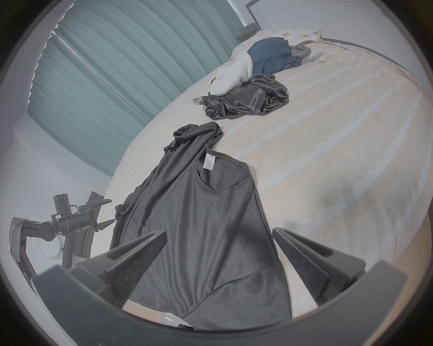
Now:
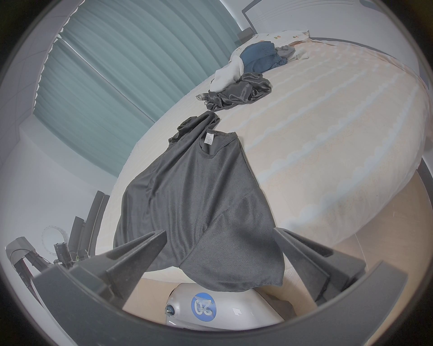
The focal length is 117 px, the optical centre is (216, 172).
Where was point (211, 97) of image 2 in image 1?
[211, 102]
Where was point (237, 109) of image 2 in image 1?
[245, 121]
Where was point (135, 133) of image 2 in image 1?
[130, 132]
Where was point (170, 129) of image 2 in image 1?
[164, 135]
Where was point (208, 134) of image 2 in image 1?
[208, 155]
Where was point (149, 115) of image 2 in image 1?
[144, 114]
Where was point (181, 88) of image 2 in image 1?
[179, 87]
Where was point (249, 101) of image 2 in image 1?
[261, 112]
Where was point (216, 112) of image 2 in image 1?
[217, 121]
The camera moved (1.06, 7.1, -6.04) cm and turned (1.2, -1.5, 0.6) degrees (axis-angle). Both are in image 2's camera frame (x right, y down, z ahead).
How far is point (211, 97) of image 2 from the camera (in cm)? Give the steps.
Match in image 1: (211, 102)
Lens distortion: too large to triangulate
Estimated depth ≈ 36.1 cm
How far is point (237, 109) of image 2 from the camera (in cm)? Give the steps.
Match in image 1: (245, 121)
Lens distortion: too large to triangulate
Estimated depth ≈ 30.9 cm
